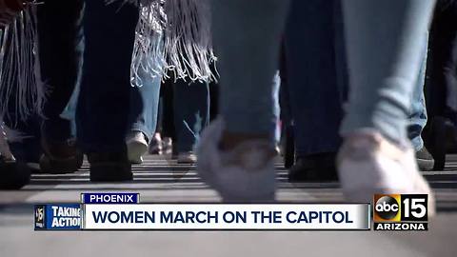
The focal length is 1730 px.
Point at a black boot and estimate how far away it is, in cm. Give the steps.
Position in the image: (60, 157)
Edges: (40, 158), (83, 155)
Size in the image = sqrt((83 - 40)^2 + (158 - 155)^2) = 43 px
Physical size ≈ 12.0 cm
Distance = focal length * physical size / size in the image = 1730 * 12.0 / 43 = 482.8 cm
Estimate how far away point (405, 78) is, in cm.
312.9
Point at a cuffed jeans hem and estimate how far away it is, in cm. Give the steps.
Position in the image: (377, 125)
Edges: (343, 122), (406, 131)
Size in the image = sqrt((406 - 343)^2 + (131 - 122)^2) = 64 px
Physical size ≈ 11.4 cm
Distance = focal length * physical size / size in the image = 1730 * 11.4 / 64 = 308.2 cm
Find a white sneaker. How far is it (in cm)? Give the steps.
Position in the image: (379, 168)
Edges: (338, 153), (432, 192)
Size in the image = sqrt((432 - 338)^2 + (192 - 153)^2) = 102 px
Physical size ≈ 18.3 cm
Distance = focal length * physical size / size in the image = 1730 * 18.3 / 102 = 310.4 cm
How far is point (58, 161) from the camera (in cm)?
475.4
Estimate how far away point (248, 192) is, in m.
3.223
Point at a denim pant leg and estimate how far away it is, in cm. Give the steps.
Position in the image: (418, 106)
Edges: (415, 149), (427, 36)
Size in the image = sqrt((427 - 415)^2 + (149 - 36)^2) = 114 px
Physical size ≈ 28.8 cm
Distance = focal length * physical size / size in the image = 1730 * 28.8 / 114 = 437.1 cm
